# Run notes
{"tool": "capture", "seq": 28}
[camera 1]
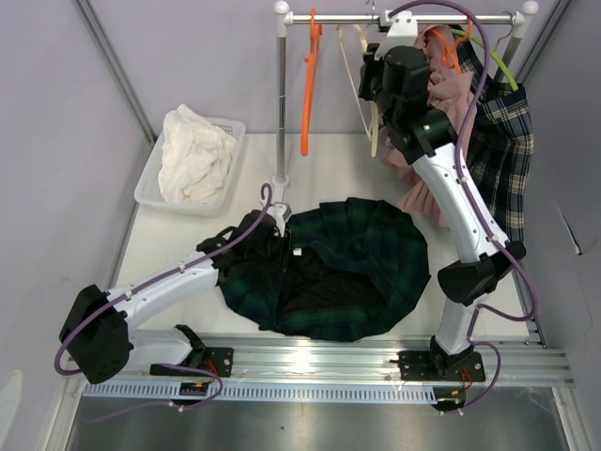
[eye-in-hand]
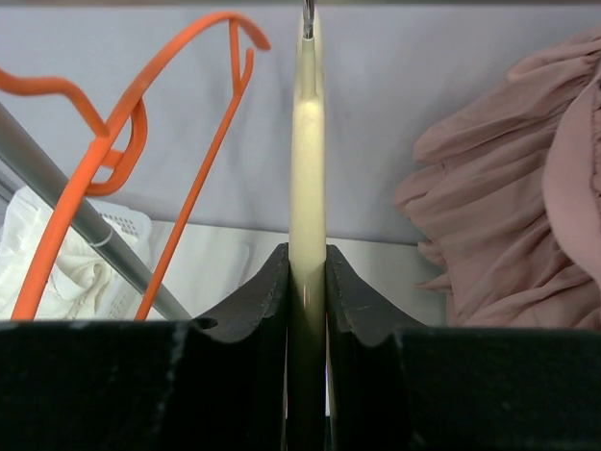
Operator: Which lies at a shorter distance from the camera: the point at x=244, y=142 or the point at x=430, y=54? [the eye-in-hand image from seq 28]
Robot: The point at x=430, y=54.
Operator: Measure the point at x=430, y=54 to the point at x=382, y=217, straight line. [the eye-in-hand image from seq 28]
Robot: 25.8 centimetres.
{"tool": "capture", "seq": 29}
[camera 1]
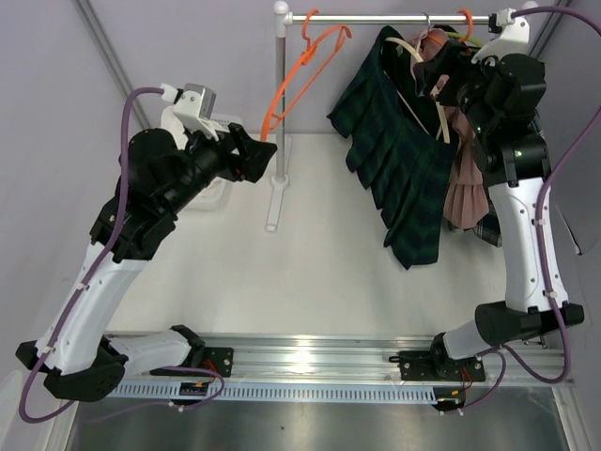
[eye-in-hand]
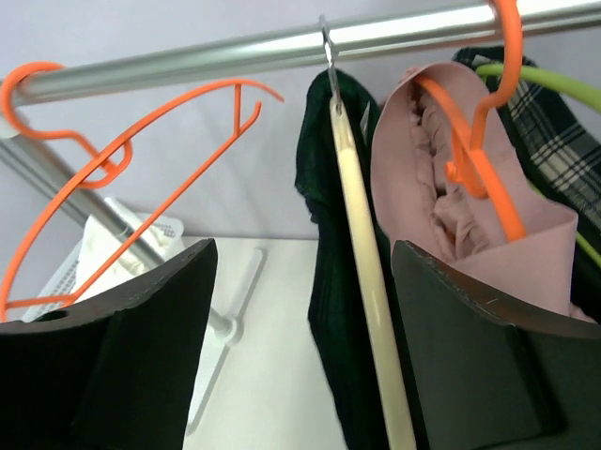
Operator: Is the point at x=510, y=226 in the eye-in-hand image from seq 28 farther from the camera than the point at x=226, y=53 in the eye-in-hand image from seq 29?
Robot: Yes.
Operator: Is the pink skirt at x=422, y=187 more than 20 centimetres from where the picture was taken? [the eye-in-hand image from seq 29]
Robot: Yes.
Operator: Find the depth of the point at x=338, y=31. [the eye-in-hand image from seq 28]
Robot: 35.4 centimetres.
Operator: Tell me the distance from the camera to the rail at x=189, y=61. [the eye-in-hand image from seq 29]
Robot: 25.3 centimetres.
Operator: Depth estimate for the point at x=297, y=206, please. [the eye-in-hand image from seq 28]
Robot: 13.5 centimetres.
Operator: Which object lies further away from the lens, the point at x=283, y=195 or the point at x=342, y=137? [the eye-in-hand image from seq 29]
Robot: The point at x=283, y=195.
